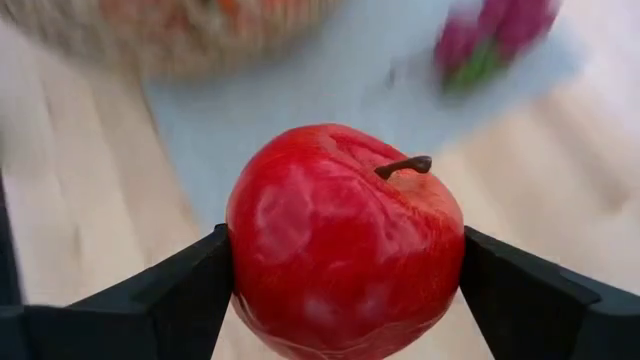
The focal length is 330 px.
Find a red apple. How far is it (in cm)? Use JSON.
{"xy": [345, 243], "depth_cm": 8.0}
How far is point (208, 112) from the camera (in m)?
0.295
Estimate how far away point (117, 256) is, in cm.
27.0
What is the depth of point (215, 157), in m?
0.283
